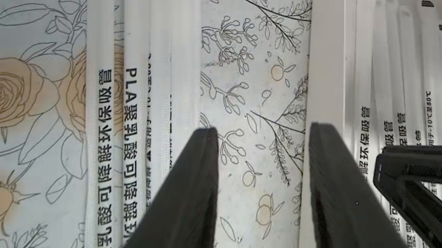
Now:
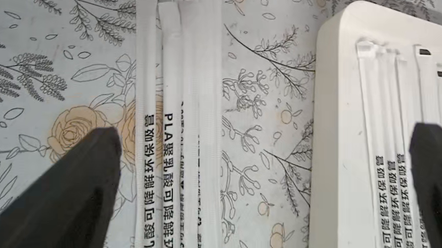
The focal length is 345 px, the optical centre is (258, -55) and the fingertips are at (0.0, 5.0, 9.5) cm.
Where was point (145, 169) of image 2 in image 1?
[100, 137]
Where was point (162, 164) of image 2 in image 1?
[122, 131]
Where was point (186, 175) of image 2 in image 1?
[154, 144]
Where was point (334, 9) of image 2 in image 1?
out of view
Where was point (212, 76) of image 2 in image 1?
[189, 22]
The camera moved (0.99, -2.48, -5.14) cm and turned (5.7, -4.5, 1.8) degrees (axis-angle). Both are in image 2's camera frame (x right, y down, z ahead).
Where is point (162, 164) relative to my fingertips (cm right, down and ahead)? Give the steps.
In image 1: (122, 131)
Lens distortion: small, but non-square pixels can throw off triangulation
Estimated depth ≈ 20.7 cm
Right of the camera ≈ -5.8 cm
Down from the camera ≈ 12.3 cm
From the fingertips = (right, down, depth) - fingertips = (-5.8, 12.3, 20.7) - (0.0, 5.0, 9.5) = (-5.8, 7.3, 11.2) cm
Between the fingers? no
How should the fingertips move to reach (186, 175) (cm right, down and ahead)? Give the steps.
In image 1: (154, 144)
Lens distortion: small, but non-square pixels can throw off triangulation
Estimated depth ≈ 20.7 cm
Right of the camera ≈ -4.4 cm
Down from the camera ≈ 13.0 cm
From the fingertips = (right, down, depth) - fingertips = (-4.4, 13.0, 20.7) - (0.0, 5.0, 9.5) = (-4.4, 8.0, 11.2) cm
Between the fingers? no
